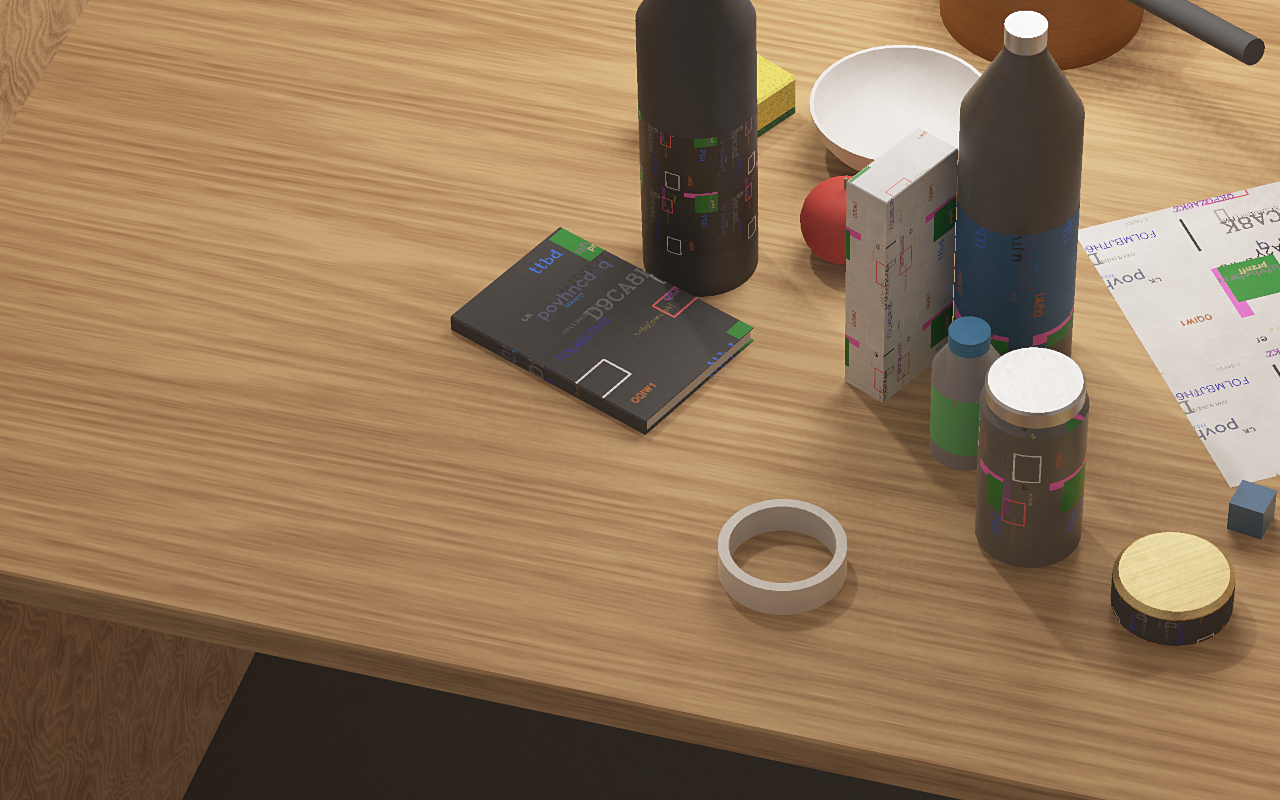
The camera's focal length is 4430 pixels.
(1) Give the depth of the jar at x=1031, y=458 relative to the camera.
A. 10.0 feet
B. 2.8 feet
C. 5.3 feet
Solution: A
(2) Depth of the spot at x=584, y=323 from the viewer?
A. 10.8 feet
B. 6.6 feet
Solution: A
(3) Using depth, how far is the bottle at x=959, y=392 from the can at x=1172, y=589?
A. 0.7 feet
B. 0.4 feet
Solution: A
(4) Which sits further from the lens, the spot at x=316, y=771 or the can at x=1172, y=589?
A. the spot at x=316, y=771
B. the can at x=1172, y=589
Solution: A
(5) Estimate the distance that separates the spot at x=316, y=771 and the jar at x=1031, y=458.
A. 2.3 feet
B. 1.2 feet
C. 0.6 feet
D. 4.5 feet
Solution: D
(6) the depth at the spot at x=645, y=417?
A. 20.9 feet
B. 10.6 feet
C. 5.4 feet
Solution: B
(7) Let me check the distance from the spot at x=1043, y=235 to the spot at x=1247, y=43.
A. 0.6 feet
B. 1.0 feet
Solution: B
